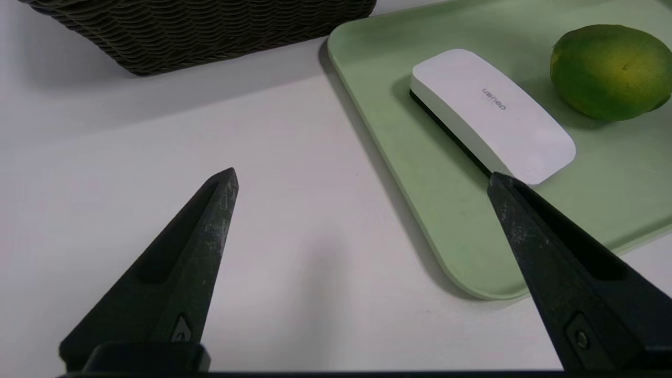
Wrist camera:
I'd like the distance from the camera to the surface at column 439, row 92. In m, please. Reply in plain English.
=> Measured from the camera, the surface at column 439, row 92 is 0.251 m away.
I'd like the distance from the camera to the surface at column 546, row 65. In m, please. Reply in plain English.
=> Measured from the camera, the surface at column 546, row 65 is 0.312 m away.
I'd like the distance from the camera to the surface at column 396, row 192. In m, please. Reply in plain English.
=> Measured from the camera, the surface at column 396, row 192 is 0.246 m away.
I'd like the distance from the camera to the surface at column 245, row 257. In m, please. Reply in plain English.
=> Measured from the camera, the surface at column 245, row 257 is 0.219 m away.
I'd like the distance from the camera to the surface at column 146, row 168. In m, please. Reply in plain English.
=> Measured from the camera, the surface at column 146, row 168 is 0.249 m away.
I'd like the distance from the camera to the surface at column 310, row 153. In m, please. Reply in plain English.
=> Measured from the camera, the surface at column 310, row 153 is 0.261 m away.
